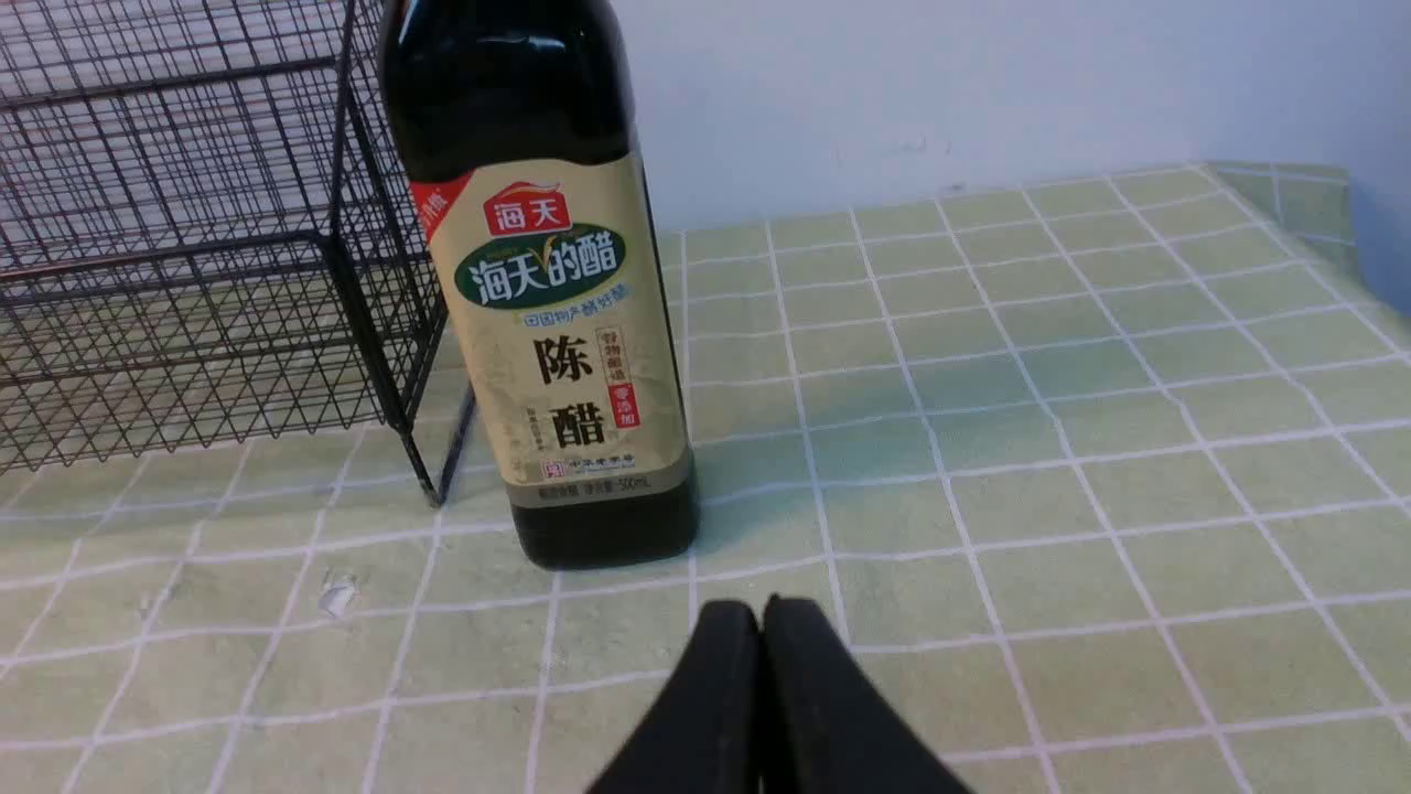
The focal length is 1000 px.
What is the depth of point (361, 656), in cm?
33.3
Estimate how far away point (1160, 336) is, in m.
0.44
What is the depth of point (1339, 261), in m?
0.61
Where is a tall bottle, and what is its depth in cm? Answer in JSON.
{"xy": [507, 92], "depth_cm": 24.8}
